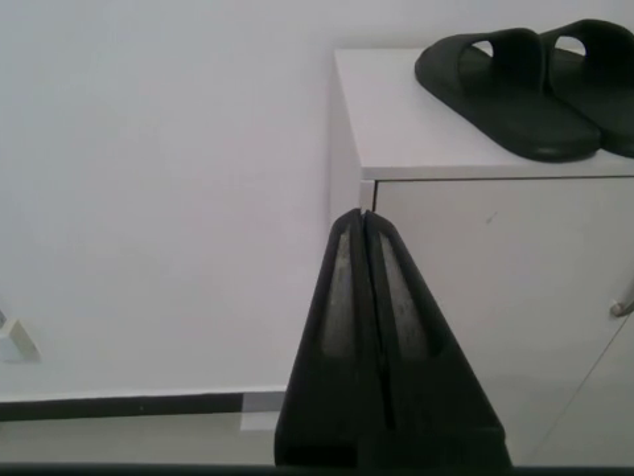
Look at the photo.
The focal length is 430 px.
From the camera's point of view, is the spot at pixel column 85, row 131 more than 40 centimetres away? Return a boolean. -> true
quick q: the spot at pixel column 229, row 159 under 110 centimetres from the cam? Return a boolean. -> true
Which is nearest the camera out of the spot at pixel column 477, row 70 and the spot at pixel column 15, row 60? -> the spot at pixel column 477, row 70
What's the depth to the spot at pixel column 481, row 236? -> 30.4 centimetres or so.
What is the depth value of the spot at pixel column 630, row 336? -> 40.3 centimetres from the camera.
